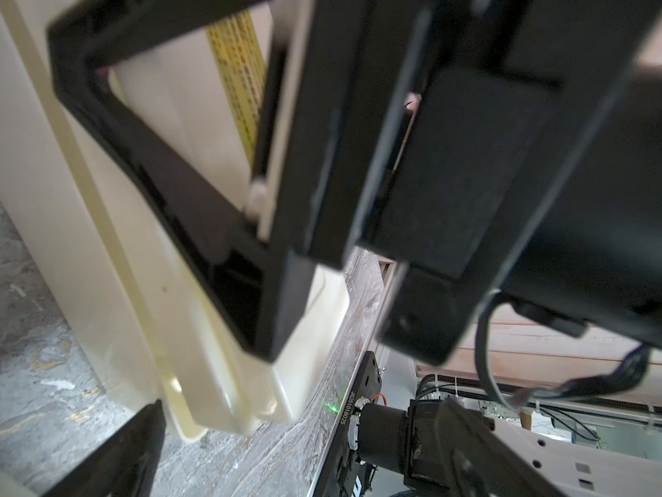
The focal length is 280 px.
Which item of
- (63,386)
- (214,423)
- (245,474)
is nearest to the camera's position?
(214,423)

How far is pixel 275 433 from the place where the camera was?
0.764ft

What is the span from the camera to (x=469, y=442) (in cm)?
8.0

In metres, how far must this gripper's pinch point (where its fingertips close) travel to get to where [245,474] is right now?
0.158

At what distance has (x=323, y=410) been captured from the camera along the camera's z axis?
0.303 m

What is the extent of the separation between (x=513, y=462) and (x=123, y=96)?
0.121 meters

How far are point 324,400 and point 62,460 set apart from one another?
0.239 m

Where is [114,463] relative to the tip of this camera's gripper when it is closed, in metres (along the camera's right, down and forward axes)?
(-0.043, -0.002, -0.031)

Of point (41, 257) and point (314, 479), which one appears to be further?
point (314, 479)

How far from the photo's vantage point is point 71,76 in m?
0.055

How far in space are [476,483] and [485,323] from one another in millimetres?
42

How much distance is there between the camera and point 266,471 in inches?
8.60

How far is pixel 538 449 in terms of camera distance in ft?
0.894

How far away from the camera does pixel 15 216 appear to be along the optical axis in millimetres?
96

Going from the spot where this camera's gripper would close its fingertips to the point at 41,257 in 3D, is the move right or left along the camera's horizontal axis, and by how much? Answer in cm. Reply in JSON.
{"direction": "left", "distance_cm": 10.8}

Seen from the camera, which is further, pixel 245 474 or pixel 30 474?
pixel 245 474

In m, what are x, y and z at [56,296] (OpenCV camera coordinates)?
(-0.120, 0.020, 0.108)

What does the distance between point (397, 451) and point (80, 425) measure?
12.23 inches

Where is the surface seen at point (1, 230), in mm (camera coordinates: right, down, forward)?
(-131, -7, 96)

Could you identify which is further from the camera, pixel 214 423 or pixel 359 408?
pixel 359 408

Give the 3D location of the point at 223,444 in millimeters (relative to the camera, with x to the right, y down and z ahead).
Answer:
(-76, 128, 184)

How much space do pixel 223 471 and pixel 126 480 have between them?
0.144m

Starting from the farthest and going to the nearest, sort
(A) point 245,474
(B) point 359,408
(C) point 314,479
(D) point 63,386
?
(B) point 359,408
(C) point 314,479
(A) point 245,474
(D) point 63,386

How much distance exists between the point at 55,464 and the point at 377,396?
364 mm

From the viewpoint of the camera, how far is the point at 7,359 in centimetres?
9.4

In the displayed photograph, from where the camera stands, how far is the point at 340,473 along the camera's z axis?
311mm

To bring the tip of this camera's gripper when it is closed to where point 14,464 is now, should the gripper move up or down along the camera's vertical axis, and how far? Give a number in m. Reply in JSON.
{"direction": "down", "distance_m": 0.027}
